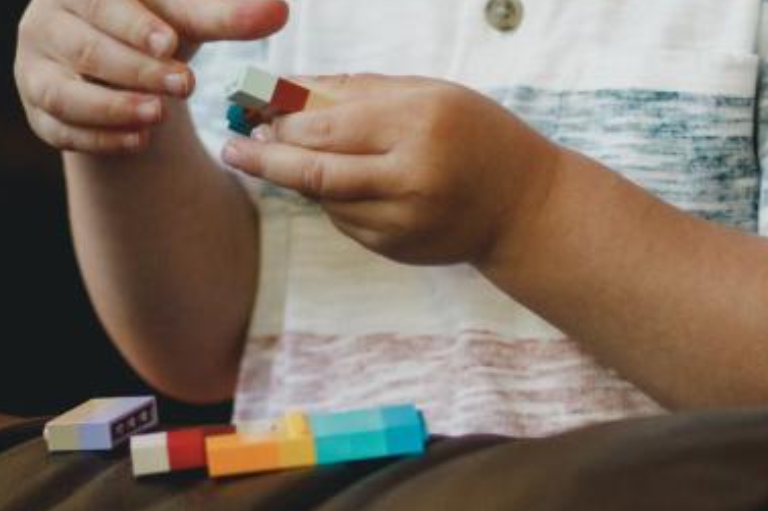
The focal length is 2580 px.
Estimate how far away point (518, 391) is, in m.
0.791
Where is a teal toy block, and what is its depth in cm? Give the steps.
Location: (367, 434)
Opposite edges: (314, 438), (424, 428)
Size in the image = sqrt((424 - 314)^2 + (438 - 428)^2) = 110 px
Actual size ≈ 2.5 cm
Depth = focal length * actual size / size in the image = 2580 * 2.5 / 110 = 58.6 cm
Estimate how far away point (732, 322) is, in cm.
71.3
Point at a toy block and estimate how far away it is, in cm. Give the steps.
Location: (100, 424)
Opposite edges: (43, 440), (157, 410)
Size in the image = sqrt((157 - 43)^2 + (440 - 410)^2) = 118 px
Actual size ≈ 2.9 cm
Depth = focal length * actual size / size in the image = 2580 * 2.9 / 118 = 63.4 cm
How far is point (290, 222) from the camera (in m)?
0.856
